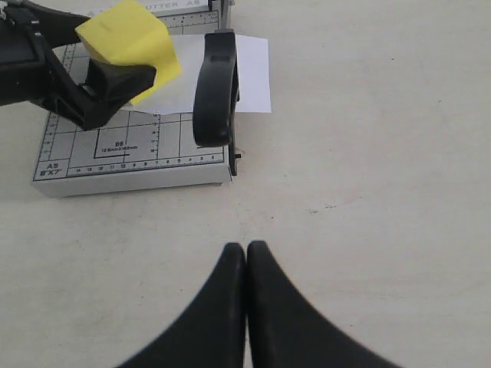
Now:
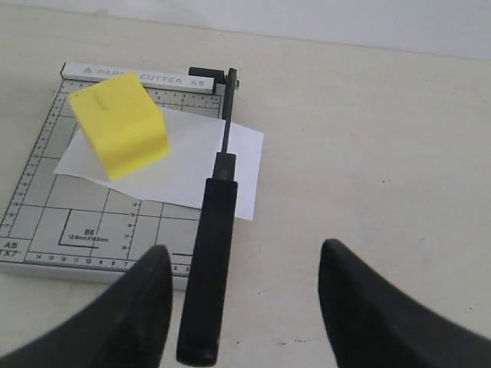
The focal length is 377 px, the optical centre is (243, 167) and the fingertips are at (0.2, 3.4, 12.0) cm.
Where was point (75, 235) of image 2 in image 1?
[107, 148]
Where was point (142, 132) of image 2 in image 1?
[148, 43]
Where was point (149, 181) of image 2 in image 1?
[165, 95]
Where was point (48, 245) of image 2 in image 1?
[85, 160]
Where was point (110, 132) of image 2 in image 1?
[119, 46]
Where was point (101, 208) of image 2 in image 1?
[126, 123]
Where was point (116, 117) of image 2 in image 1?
[123, 33]
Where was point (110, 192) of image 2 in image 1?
[131, 111]
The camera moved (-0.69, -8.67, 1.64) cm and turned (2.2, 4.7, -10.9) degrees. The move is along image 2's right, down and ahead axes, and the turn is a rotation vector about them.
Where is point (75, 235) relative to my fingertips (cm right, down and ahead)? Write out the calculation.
Same point in image 1: (107, 148)
Lens distortion: small
With the camera's turn undone = (107, 148) rotated by (-2.2, -4.7, 10.9) degrees = (76, 133)
Disparity in y = 133 - 235 = -102 px
Pixels from centre = 133 - 167 = -34 px
Depth = (focal length · move down - pixels from centre · move ahead) / disparity = (377 · (-8.67) - (-34) · 1.64) / (-102) = (-3268.59 - (-55.76)) / (-102) = -3212.83 / (-102) = 31.5 cm
Right of the camera = (x - centre x) · depth / focal length = (75 - 243) · 31.5 / 377 = -14.0 cm
Down from the camera = (y - centre y) · depth / focal length = (235 - 167) · 31.5 / 377 = 5.7 cm
Offset = (right, down, depth) - fingertips = (-14.0, 5.7, 31.5) - (0.2, 3.4, 12.0) = (-14.2, 2.3, 19.5) cm
Is that point where the fingertips would close? no
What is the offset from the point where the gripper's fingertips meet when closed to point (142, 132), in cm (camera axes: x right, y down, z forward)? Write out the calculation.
Same point in image 1: (148, 43)
Lens distortion: small
With the camera's turn undone = (148, 43) rotated by (-2.2, -4.7, 10.9) degrees = (140, 38)
Disparity in y = 38 - 132 = -94 px
Pixels from centre = 38 - 167 = -129 px
Depth = (focal length · move down - pixels from centre · move ahead) / disparity = (377 · (-8.67) - (-129) · 1.64) / (-94) = (-3268.59 - (-211.56)) / (-94) = -3057.03 / (-94) = 32.5 cm
Right of the camera = (x - centre x) · depth / focal length = (142 - 243) · 32.5 / 377 = -8.7 cm
Down from the camera = (y - centre y) · depth / focal length = (132 - 167) · 32.5 / 377 = -3.0 cm
Offset = (right, down, depth) - fingertips = (-8.7, -3.0, 32.5) - (0.2, 3.4, 12.0) = (-8.9, -6.4, 20.5) cm
Is that point where the fingertips would close? no
